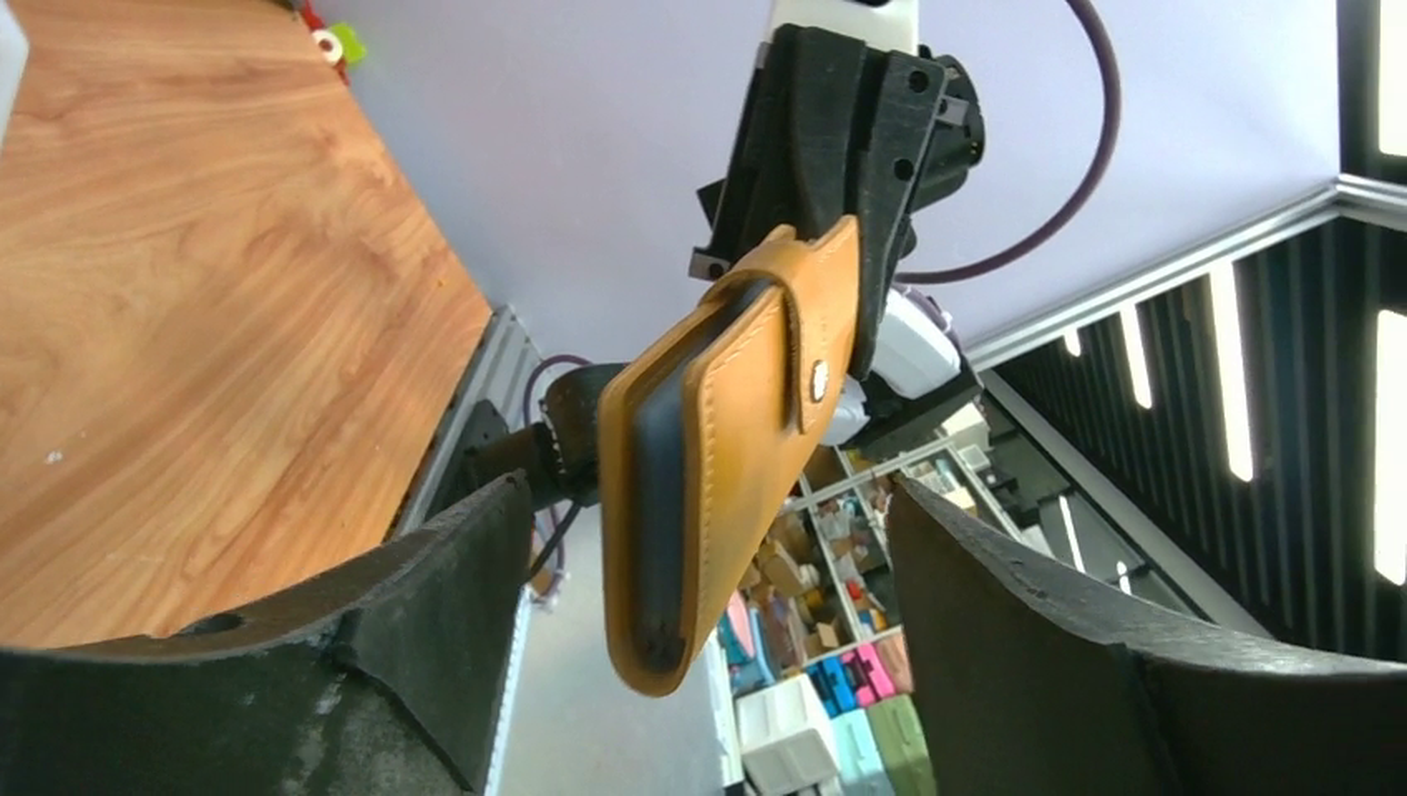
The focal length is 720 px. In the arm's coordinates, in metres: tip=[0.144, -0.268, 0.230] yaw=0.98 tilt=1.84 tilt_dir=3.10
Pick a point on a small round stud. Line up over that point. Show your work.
Small round stud: pixel (815, 378)
Where the gripper would land: (709, 489)
Error right in the image ≈ -0.007 m (as if seen from straight overhead; perspective puts the point's pixel right of the landing spot)
Error up in the image ≈ 0.016 m
Image right, in the arm's axes = (cos(yaw), sin(yaw)) = (cos(0.98), sin(0.98)) = (0.557, 0.830)
Image up, in the arm's axes = (-sin(yaw), cos(yaw)) = (-0.830, 0.557)
Move = error right * image right + error up * image up = -0.007 * (0.557, 0.830) + 0.016 * (-0.830, 0.557) = (-0.017, 0.003) m
Goal = tip + move = (0.144, -0.268) + (-0.017, 0.003) = (0.127, -0.265) m
Distance to move = sqrt((-0.017)^2 + 0.003^2) = 0.017 m
Already lined up (within 0.02 m)? 0.017 < 0.02, so yes
